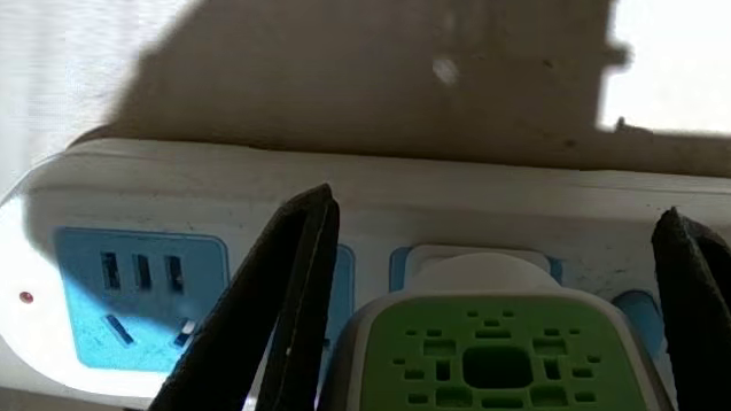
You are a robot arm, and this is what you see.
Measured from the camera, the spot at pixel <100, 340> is 5.9 inches away.
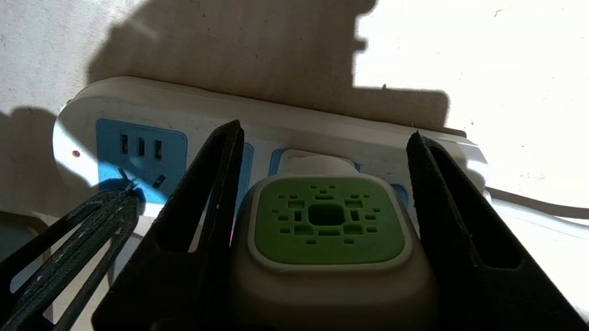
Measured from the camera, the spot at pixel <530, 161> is 7.0 inches away.
